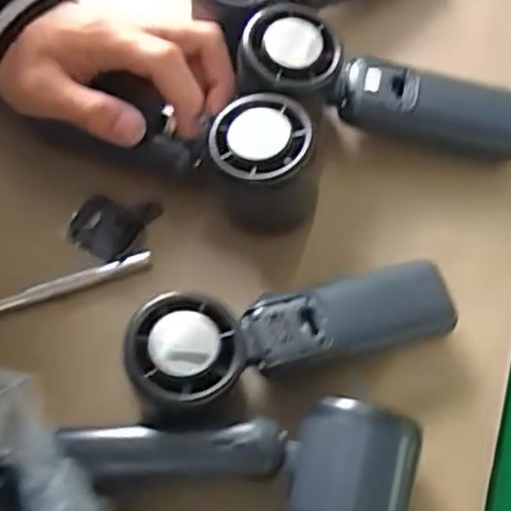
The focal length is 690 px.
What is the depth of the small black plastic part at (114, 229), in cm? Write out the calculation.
Endpoints: (72, 215), (161, 215)
Physical span ≈ 5.0 cm
Span in the image = 161 - 72 = 89 px
Depth = focal length * physical span / span in the image = 690 * 5.0 / 89 = 38.8 cm
